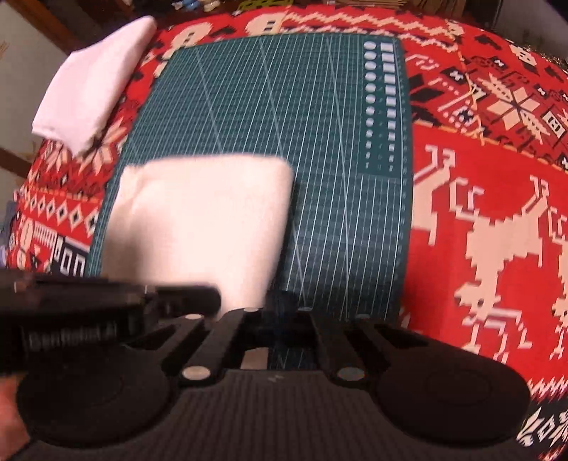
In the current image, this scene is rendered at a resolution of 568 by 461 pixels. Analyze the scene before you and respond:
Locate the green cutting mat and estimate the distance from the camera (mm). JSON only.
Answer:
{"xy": [341, 213], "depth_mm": 191}

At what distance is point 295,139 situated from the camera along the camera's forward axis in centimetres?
21.5

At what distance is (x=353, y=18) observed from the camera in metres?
0.245

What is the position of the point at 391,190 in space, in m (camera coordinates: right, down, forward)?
(0.089, -0.032, 0.184)

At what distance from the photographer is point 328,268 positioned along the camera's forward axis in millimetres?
184

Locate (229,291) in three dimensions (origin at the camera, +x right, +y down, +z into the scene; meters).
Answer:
(-0.026, 0.035, 0.153)

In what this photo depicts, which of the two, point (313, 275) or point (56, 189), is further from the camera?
point (56, 189)

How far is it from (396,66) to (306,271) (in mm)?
224

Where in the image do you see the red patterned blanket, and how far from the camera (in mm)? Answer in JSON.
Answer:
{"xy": [479, 177], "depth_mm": 167}

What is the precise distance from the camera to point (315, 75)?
22.9 cm

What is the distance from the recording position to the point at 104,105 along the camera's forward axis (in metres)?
0.281

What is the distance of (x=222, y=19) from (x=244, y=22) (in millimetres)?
52

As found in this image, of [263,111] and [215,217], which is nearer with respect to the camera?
[215,217]

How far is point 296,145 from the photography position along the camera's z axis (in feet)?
0.700

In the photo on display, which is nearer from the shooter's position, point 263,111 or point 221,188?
point 221,188

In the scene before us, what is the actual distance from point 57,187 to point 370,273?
43.7 cm

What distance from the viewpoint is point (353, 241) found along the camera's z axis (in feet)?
0.602

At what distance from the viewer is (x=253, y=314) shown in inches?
3.97

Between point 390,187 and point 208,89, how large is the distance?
0.219 meters
